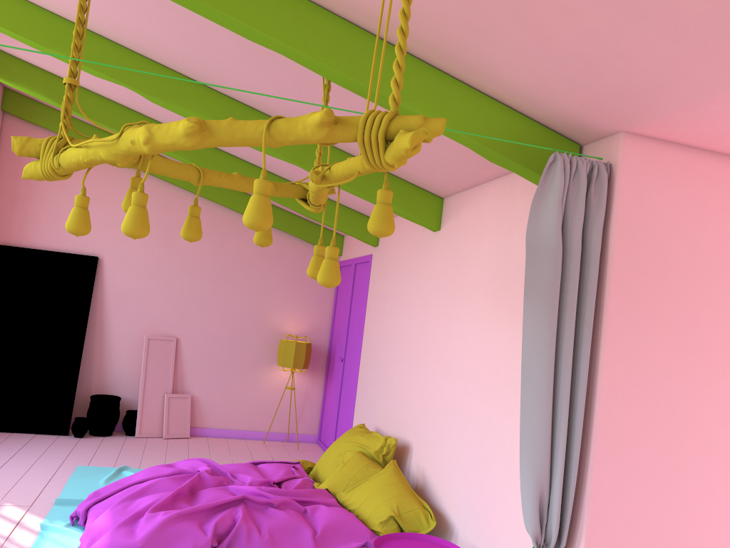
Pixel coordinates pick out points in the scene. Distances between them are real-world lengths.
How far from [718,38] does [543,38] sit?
27.0 inches

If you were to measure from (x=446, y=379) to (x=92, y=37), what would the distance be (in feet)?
12.3

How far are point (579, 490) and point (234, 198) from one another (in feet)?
21.0

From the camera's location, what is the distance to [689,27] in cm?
234

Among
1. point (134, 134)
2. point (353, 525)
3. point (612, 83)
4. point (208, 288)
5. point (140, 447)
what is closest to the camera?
point (134, 134)

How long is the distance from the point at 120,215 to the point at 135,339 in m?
1.62

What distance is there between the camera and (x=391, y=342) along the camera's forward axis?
6335mm

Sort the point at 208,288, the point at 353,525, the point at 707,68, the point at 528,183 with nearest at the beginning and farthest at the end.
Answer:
the point at 707,68, the point at 528,183, the point at 353,525, the point at 208,288

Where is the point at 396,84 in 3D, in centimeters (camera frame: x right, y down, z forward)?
(11, -67, 214)

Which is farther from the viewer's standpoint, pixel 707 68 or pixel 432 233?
pixel 432 233

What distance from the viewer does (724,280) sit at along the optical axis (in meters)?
3.40

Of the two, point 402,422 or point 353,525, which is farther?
point 402,422

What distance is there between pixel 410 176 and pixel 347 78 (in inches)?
82.7

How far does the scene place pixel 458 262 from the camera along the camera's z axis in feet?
16.4

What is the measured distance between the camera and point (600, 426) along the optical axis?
3165 mm

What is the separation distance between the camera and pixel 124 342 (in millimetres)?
8209

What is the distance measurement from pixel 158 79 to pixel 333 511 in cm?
350

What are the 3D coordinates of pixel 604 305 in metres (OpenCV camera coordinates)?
(1.22, 0.12, 3.21)

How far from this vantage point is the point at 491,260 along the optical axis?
14.7 ft

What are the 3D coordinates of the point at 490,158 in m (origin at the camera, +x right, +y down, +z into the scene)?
(0.69, -0.68, 3.51)

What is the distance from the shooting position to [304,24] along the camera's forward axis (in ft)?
10.3

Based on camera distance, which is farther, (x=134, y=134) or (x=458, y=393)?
(x=458, y=393)

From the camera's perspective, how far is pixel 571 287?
3.20 m
